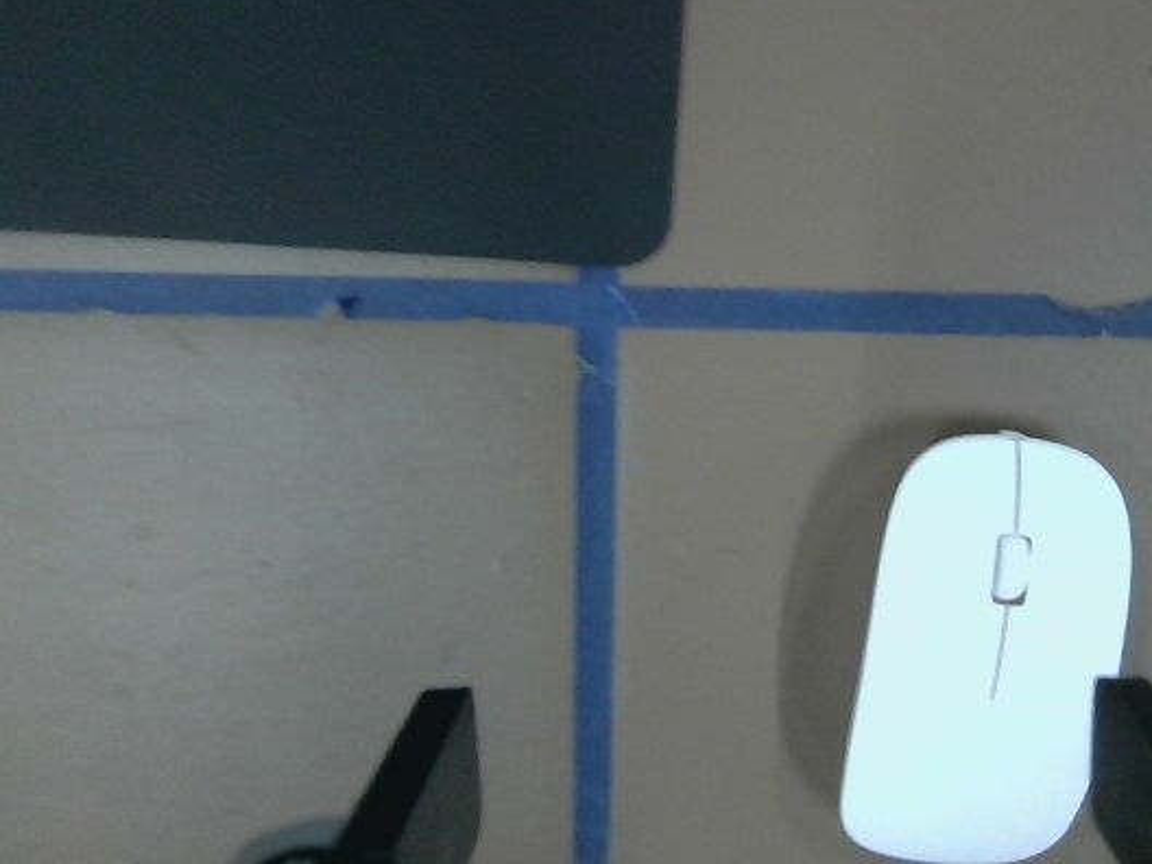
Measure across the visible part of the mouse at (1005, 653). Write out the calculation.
True size ≈ 5.7 cm
Edge pixels: (868, 630), (1115, 673)
Size in the image = √((1115 − 868)² + (673 − 630)²) = 251 px
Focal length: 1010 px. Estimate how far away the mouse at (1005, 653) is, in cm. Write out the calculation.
Distance = focal length × true size ÷ size in the image = 1010 × 5.7 ÷ 251 = 22.9 cm
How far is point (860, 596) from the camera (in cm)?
24.8
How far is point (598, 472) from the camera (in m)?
0.24
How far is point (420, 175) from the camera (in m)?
0.22
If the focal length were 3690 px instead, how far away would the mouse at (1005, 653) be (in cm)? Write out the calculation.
Distance = focal length × true size ÷ size in the image = 3690 × 5.7 ÷ 251 = 83.8 cm
